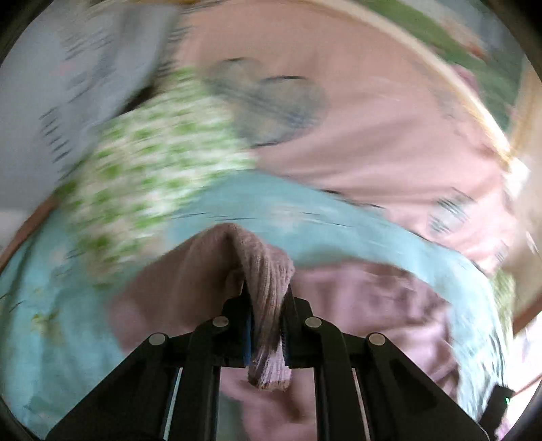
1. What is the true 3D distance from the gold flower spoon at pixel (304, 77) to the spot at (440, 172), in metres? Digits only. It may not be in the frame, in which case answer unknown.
unknown
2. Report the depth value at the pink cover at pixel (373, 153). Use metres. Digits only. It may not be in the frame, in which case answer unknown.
0.366
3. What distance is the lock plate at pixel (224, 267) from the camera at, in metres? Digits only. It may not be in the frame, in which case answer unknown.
unknown
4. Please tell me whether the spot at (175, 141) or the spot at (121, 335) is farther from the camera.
spot at (175, 141)
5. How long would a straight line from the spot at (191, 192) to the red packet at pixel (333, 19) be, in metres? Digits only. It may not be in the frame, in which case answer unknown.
unknown
